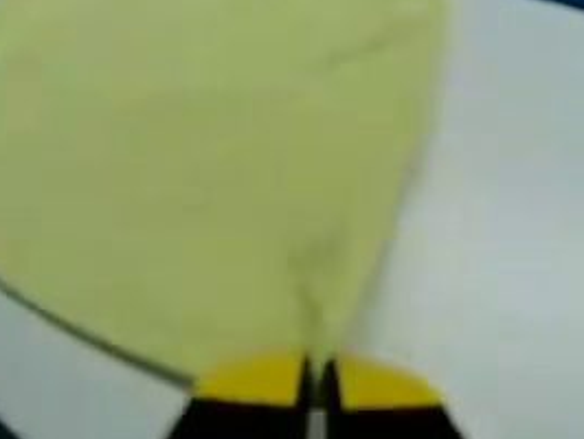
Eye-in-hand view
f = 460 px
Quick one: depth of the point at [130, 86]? Around 21.2 cm
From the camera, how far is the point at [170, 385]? Around 14.3 cm
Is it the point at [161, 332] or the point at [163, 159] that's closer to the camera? The point at [161, 332]
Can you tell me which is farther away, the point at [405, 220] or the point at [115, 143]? The point at [115, 143]
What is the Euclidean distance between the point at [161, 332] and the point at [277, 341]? Around 4.0 cm
